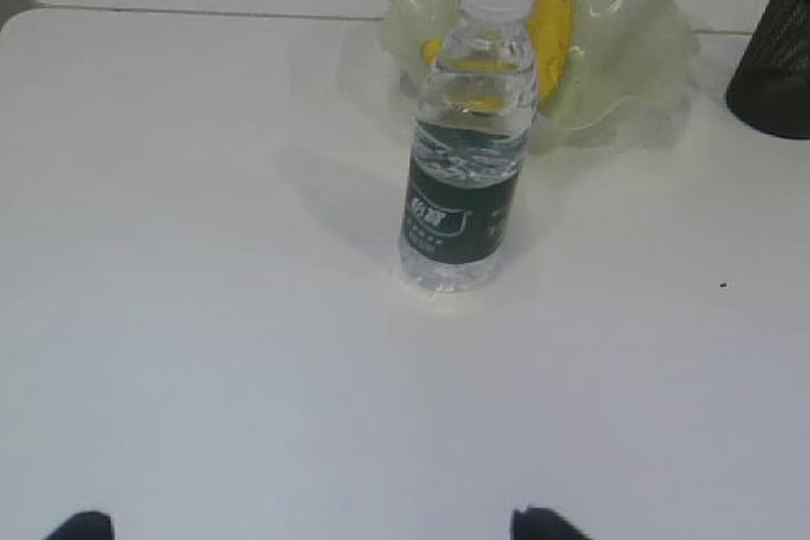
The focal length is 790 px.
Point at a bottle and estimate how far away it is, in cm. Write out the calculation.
Pixel: (477, 103)
Endpoints: (415, 129), (522, 155)
Span in pixels = sqrt((522 - 415)**2 + (155 - 129)**2) = 110 px
Actual span ~ 5.5 cm
Depth = focal length * actual span / span in pixels = 790 * 5.5 / 110 = 39.5 cm
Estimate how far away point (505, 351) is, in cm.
43.7
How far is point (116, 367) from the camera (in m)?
0.430
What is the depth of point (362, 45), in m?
0.628
